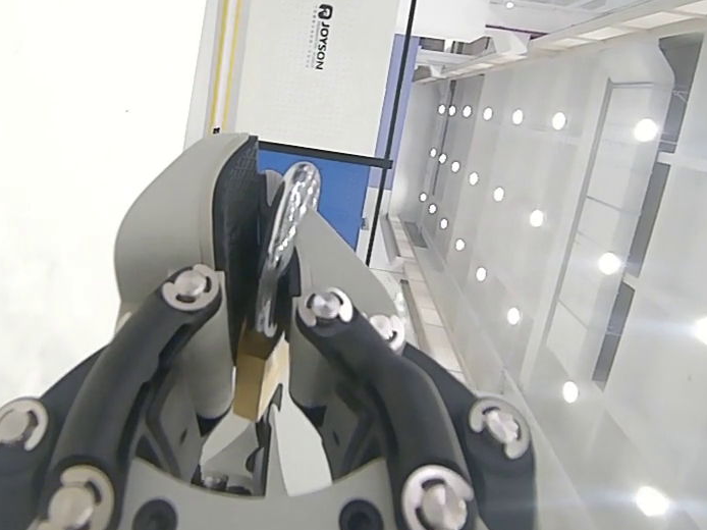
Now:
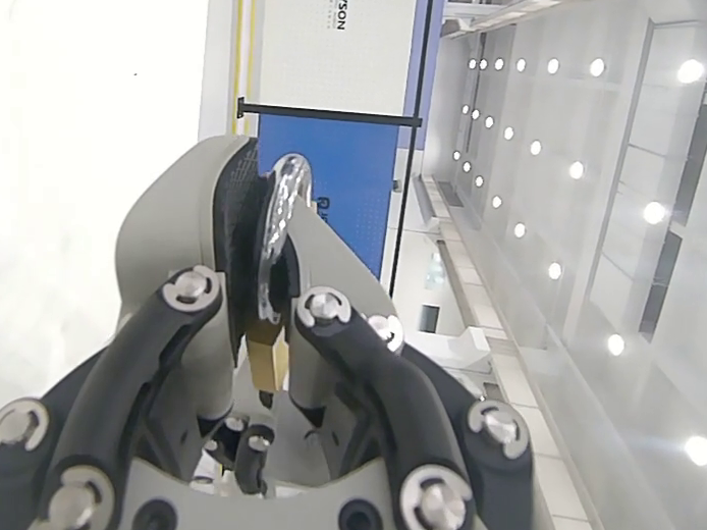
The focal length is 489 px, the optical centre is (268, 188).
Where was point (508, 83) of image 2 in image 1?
[475, 130]
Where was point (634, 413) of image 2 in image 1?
[586, 460]
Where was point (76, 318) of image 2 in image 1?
[54, 347]
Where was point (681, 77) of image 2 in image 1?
[637, 135]
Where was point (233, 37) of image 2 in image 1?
[213, 68]
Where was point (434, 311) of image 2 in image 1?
hidden
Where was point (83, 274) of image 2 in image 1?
[61, 307]
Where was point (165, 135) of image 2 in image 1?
[150, 169]
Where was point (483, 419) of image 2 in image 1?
on the gripper
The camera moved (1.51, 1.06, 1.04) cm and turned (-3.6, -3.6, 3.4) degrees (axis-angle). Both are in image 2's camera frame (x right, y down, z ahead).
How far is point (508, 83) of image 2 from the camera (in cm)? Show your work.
Match in image 1: (475, 130)
Lens distortion: small
With the camera's turn undone = (475, 130) rotated by (3.6, 3.6, -3.4) degrees = (510, 83)
Shift in x = 510 - 508 = 2 px, too small to triangulate
Estimated depth ≈ 700.5 cm
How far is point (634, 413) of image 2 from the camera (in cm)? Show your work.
Match in image 1: (586, 460)
Lens distortion: too large to triangulate
Estimated depth ≈ 446.1 cm
